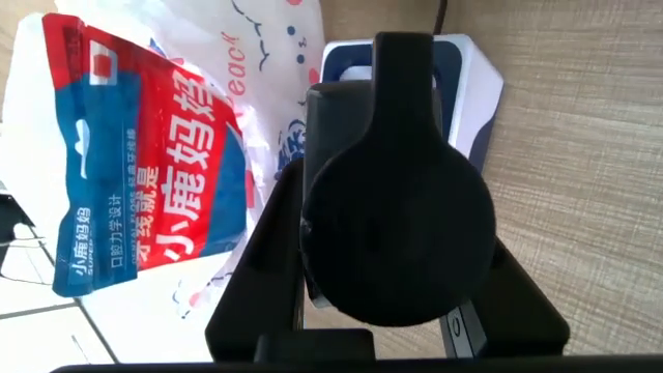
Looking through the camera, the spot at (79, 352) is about 210 cm away.
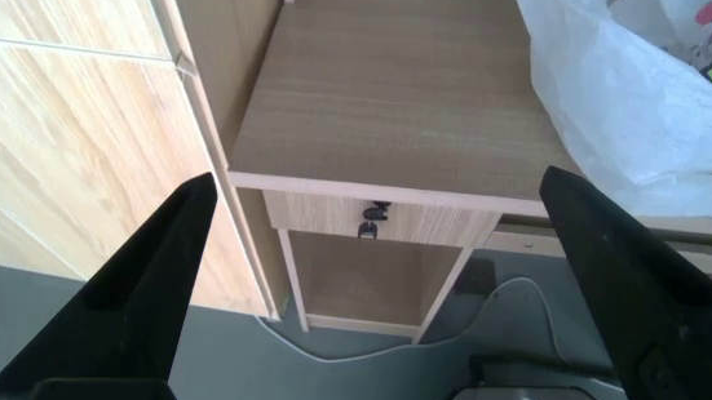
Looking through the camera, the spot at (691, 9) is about 46 cm away.
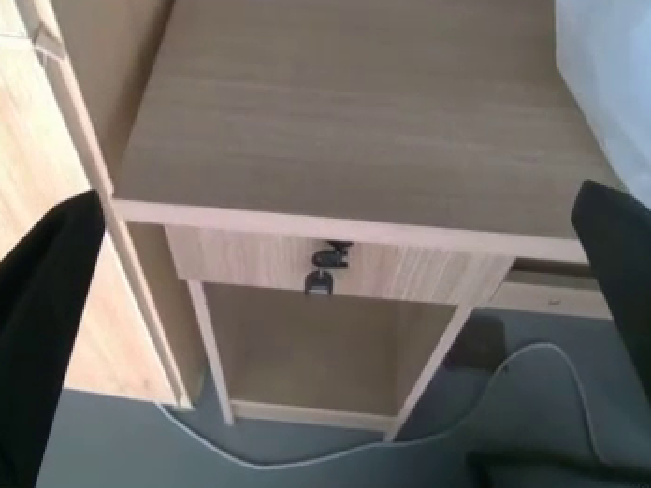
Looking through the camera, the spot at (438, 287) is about 54 cm away.
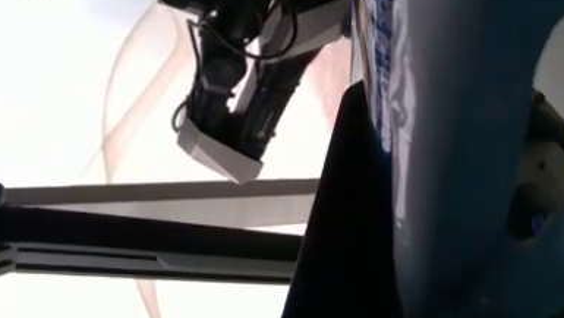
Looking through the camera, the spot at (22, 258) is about 37 cm away.
